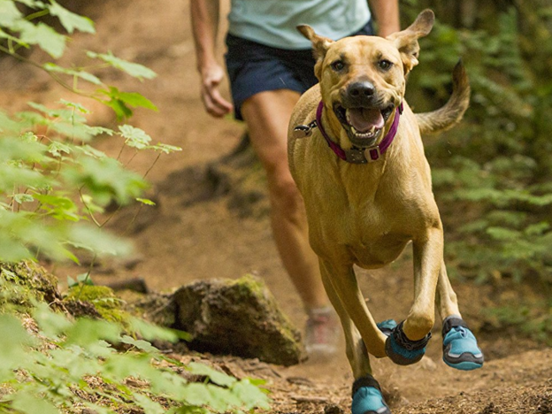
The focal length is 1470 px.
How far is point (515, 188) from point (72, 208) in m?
8.85

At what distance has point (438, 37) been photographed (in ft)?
53.6

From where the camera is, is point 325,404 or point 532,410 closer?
point 532,410

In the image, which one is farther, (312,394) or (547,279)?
(547,279)

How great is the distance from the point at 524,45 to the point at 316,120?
11.2 m

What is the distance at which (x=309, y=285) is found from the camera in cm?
997

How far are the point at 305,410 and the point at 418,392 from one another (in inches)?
47.6

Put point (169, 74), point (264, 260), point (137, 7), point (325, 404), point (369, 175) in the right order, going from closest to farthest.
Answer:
point (369, 175), point (325, 404), point (264, 260), point (169, 74), point (137, 7)

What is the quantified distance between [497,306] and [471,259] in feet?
1.69

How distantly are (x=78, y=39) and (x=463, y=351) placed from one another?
2754cm

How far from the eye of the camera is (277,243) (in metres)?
10.0

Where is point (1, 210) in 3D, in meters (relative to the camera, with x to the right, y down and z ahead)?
(-1.13, 0.02, 6.04)

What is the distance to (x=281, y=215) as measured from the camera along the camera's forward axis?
32.2 feet

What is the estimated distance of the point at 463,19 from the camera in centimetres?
1772

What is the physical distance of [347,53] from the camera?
650cm

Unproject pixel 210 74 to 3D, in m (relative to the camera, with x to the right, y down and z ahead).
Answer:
(-0.45, -0.91, 10.09)

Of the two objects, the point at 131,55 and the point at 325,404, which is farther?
the point at 131,55

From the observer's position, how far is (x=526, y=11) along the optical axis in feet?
58.7

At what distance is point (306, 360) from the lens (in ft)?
33.1

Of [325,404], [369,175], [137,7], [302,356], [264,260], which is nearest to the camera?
[369,175]

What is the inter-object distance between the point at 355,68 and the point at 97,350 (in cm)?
220

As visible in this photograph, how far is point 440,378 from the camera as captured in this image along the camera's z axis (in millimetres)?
9784

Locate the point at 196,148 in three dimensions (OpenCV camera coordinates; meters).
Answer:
(-1.25, -0.93, 23.33)
